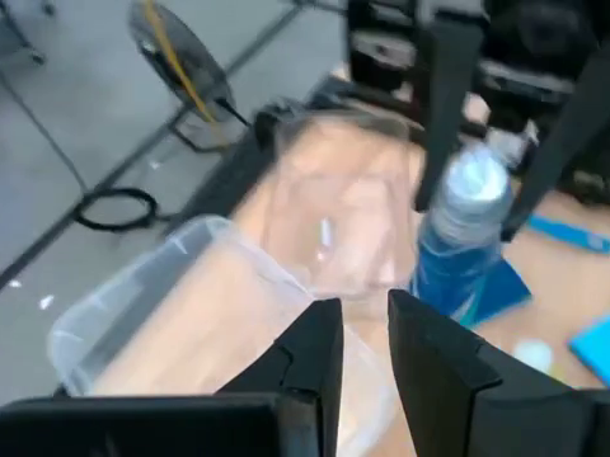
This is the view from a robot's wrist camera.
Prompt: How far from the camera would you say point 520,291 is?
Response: The depth is 48.0 cm.

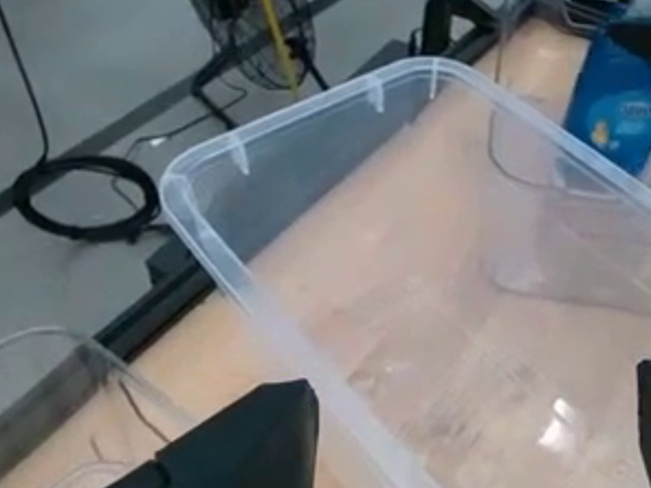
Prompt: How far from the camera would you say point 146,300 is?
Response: The depth is 45.9 cm.

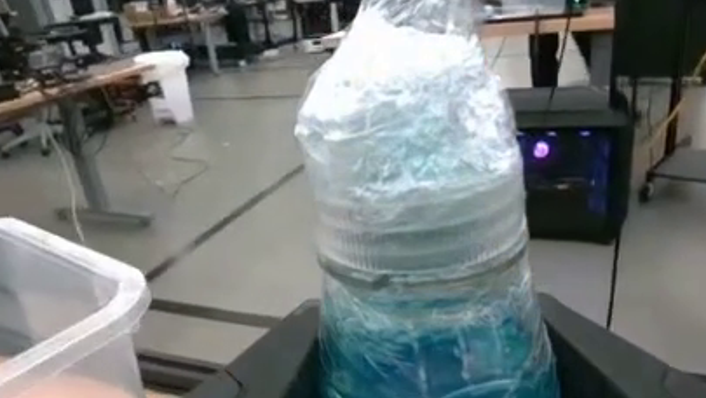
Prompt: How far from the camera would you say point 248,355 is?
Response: The depth is 7.8 cm.

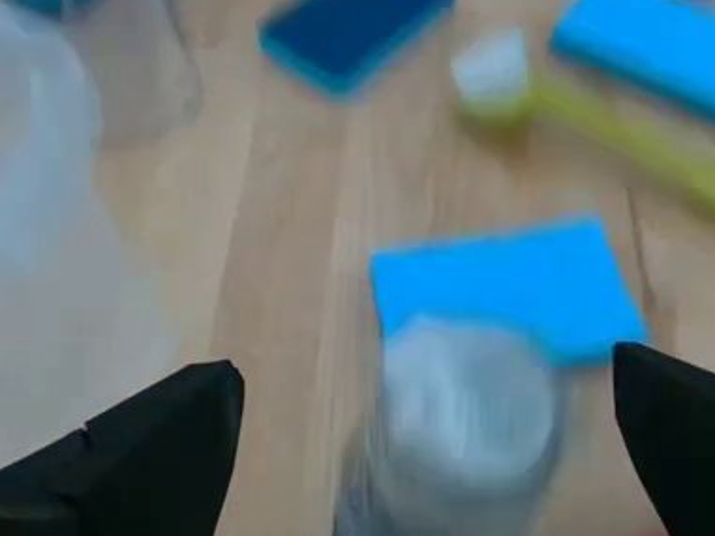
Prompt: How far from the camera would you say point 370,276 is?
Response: The depth is 26.3 cm.

